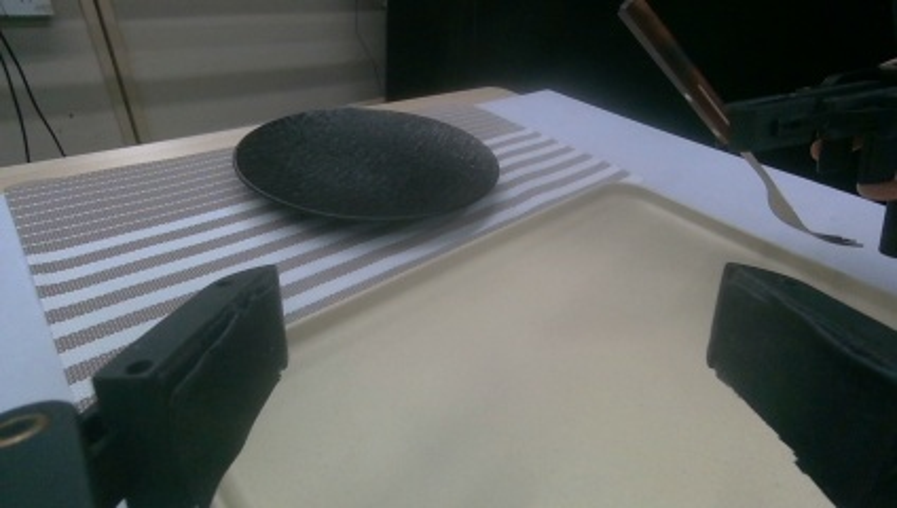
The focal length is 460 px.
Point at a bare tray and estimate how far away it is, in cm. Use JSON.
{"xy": [508, 358], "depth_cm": 23.8}
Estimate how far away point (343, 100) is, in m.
1.75
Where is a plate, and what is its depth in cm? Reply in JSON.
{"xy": [364, 161], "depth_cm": 39.5}
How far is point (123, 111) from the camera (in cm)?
126.6
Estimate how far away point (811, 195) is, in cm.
45.6
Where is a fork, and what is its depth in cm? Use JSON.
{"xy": [699, 96], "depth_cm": 24.1}
